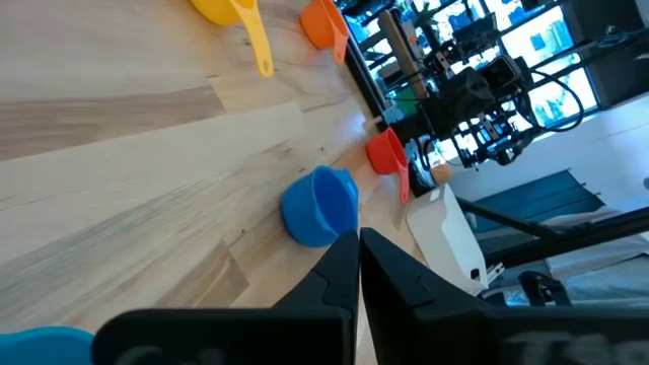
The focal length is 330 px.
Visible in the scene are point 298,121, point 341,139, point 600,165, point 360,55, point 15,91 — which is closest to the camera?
point 15,91

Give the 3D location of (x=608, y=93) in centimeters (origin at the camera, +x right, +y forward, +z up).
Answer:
(291.7, 336.6, 94.8)

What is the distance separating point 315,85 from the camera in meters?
0.538

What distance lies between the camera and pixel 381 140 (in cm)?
59.9

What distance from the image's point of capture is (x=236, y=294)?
9.44 inches

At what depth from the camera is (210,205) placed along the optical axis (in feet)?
0.826

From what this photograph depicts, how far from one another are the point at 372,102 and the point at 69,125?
0.650 m

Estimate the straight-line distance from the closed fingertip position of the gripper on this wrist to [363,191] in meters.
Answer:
0.426

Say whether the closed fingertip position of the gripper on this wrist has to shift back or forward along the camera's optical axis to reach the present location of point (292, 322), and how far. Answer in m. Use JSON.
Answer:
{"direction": "back", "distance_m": 0.075}

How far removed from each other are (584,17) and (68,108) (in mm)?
4448

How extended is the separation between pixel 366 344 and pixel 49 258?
0.309 metres

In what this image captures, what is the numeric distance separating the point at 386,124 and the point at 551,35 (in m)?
3.814

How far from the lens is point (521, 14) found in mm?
3486

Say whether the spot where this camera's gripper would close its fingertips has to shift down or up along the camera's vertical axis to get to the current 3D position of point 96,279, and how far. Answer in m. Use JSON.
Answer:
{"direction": "down", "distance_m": 0.030}

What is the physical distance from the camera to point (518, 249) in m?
0.710

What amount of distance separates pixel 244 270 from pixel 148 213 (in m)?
0.084

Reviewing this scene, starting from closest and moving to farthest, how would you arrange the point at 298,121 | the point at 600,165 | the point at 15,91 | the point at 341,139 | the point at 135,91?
the point at 15,91
the point at 135,91
the point at 298,121
the point at 341,139
the point at 600,165

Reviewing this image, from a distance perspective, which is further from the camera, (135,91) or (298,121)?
(298,121)

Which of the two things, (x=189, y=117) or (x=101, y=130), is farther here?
(x=189, y=117)

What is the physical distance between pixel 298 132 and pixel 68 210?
0.283m

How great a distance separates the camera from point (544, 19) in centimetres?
344.4

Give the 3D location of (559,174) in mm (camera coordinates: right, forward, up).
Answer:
(2834, 3979, 126)

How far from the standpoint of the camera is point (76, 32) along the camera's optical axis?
0.212 meters

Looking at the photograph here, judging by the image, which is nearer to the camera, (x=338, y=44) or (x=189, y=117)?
(x=189, y=117)

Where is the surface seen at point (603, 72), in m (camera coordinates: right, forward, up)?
(2.835, 3.331, 1.157)

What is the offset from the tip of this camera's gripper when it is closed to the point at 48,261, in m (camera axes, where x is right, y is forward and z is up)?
(-0.143, 0.045, -0.017)

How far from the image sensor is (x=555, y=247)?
0.677 metres
